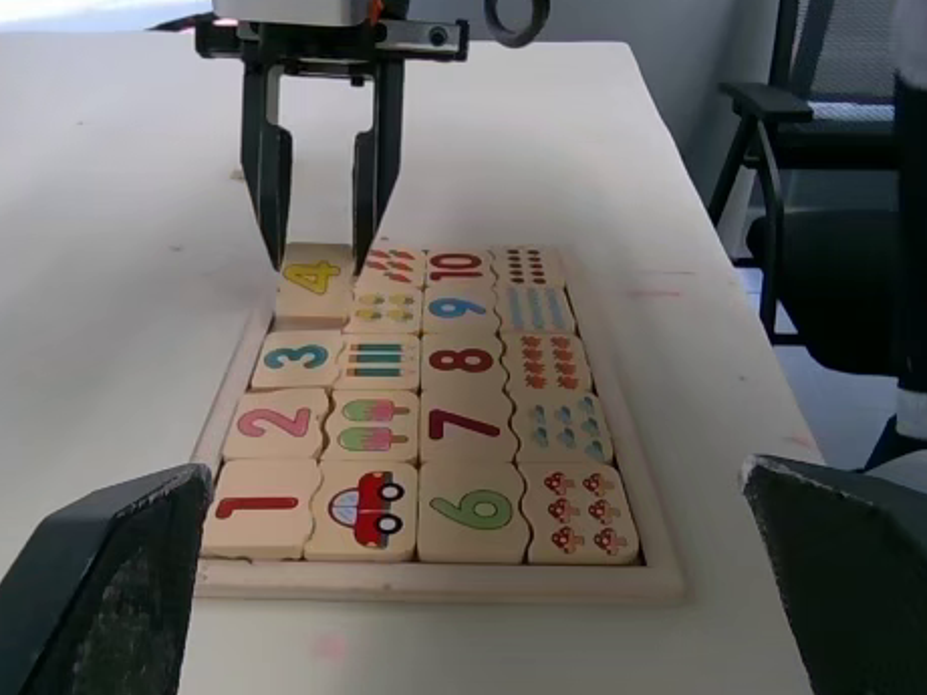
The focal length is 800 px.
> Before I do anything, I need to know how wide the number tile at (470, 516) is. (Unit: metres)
0.026 metres, roughly.
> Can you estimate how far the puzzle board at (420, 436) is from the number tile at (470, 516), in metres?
Close to 0.037 metres.
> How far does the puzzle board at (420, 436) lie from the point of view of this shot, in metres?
Looks like 0.237 metres.
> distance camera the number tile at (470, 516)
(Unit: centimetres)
Approximately 20.7 centimetres.
